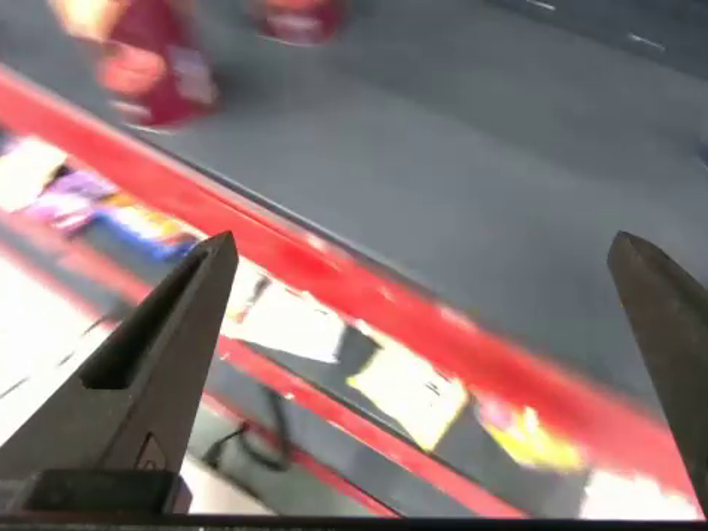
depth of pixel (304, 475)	105.2 cm
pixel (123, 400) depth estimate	7.8 cm
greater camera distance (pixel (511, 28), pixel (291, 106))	pixel (511, 28)
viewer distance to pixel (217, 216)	31.6 cm
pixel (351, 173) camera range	31.5 cm
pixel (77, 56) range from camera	38.0 cm
